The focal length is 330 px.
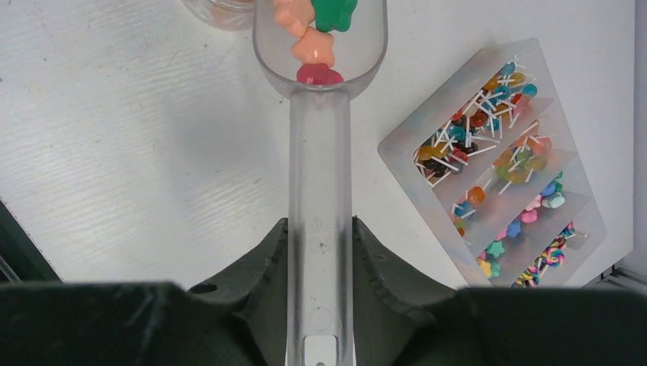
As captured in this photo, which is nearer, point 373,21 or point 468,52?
point 373,21

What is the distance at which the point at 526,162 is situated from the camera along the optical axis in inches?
14.72

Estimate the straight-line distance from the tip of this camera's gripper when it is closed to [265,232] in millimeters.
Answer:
165

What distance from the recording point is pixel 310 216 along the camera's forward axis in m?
0.120

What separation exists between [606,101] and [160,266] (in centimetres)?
56.9

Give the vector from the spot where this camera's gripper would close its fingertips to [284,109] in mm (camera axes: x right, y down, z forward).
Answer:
(-33, -84, 136)

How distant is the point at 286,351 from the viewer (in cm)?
11.1

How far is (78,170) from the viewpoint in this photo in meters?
0.241

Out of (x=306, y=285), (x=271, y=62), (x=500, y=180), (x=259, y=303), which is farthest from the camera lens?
(x=500, y=180)

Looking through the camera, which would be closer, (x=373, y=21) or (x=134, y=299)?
(x=134, y=299)

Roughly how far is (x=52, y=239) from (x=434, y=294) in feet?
0.950

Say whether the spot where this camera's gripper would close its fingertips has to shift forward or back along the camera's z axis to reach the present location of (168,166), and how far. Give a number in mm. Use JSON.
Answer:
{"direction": "forward", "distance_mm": 113}

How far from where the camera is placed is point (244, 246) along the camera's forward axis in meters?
0.299

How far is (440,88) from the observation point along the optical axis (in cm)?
33.6

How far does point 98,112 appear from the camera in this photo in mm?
238

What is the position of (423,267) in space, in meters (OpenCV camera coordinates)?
(0.115, 0.095, 0.383)

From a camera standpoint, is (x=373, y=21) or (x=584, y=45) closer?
(x=373, y=21)

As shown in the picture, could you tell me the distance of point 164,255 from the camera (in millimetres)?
276

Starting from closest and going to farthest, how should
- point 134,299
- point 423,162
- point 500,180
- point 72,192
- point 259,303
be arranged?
point 134,299
point 259,303
point 72,192
point 423,162
point 500,180

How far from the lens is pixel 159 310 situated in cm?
3.3

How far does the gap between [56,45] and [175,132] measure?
0.091 metres

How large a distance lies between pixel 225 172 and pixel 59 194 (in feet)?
0.392

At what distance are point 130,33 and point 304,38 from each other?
6.78 inches

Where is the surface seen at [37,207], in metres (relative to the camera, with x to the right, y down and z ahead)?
(-0.208, 0.015, 0.237)

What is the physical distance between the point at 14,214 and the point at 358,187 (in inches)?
10.79

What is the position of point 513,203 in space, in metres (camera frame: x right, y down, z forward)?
(0.206, 0.019, 0.356)

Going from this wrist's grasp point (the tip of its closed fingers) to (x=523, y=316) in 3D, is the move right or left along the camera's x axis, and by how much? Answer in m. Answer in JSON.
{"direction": "right", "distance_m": 0.021}
